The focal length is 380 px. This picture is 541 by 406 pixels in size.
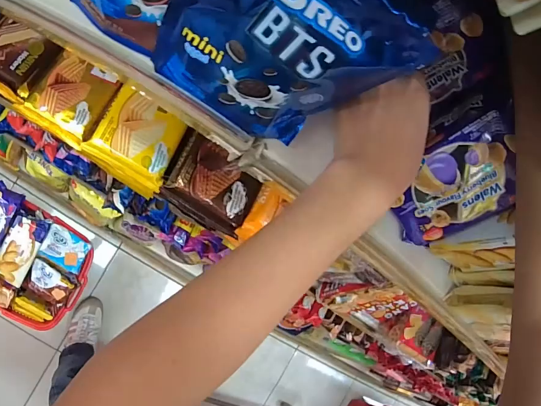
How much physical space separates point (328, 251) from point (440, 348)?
22.70 inches

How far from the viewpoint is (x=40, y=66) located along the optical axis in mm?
374

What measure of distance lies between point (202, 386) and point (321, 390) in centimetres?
144.6

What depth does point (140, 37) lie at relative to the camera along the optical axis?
23.5cm

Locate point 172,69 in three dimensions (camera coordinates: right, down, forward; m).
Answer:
(-0.063, -0.092, 0.240)

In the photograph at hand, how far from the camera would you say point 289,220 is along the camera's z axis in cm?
23.0

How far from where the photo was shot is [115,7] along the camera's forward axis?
213 millimetres

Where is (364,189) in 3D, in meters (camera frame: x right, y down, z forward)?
(0.061, -0.008, 0.238)

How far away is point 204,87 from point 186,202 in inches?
6.61

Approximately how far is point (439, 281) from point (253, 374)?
1.126m

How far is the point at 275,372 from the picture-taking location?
1345mm

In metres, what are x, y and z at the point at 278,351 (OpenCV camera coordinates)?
(0.054, 0.556, 1.358)

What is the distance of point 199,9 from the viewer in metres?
0.198

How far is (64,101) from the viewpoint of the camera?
384 millimetres

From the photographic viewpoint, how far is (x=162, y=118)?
0.399 m

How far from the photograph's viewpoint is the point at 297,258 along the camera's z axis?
0.707 ft

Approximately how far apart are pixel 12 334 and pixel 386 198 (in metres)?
1.043
